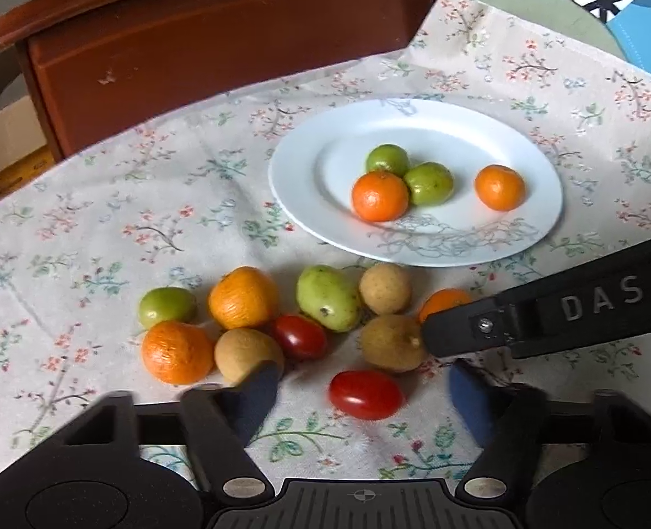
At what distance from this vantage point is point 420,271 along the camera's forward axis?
216 millimetres

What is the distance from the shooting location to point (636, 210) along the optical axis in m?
0.249

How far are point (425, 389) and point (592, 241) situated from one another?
16.0 centimetres

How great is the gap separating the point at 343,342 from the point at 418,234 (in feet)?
0.263

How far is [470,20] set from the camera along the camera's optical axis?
37.3 cm

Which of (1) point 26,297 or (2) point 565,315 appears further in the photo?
(1) point 26,297

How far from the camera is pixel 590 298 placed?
7.6 cm

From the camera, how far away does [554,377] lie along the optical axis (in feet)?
0.547

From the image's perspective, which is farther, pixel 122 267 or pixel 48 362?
pixel 122 267

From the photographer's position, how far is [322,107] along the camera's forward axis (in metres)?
0.350

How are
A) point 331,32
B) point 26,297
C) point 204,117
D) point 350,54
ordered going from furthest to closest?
point 350,54, point 331,32, point 204,117, point 26,297

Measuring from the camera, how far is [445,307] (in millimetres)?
175

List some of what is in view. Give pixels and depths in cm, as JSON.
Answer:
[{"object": "red tomato", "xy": [366, 394], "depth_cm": 15.6}, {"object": "bench", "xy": [90, 197], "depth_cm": 29.5}, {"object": "white plate", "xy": [310, 197], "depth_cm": 25.5}]

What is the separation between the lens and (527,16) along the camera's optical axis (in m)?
0.332

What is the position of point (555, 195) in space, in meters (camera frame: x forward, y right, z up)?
(0.243, 0.153, 0.047)

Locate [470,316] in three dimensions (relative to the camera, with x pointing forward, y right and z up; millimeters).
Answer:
(136, 50, -18)

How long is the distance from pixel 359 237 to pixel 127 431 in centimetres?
16.7

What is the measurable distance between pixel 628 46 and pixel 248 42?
1.148ft
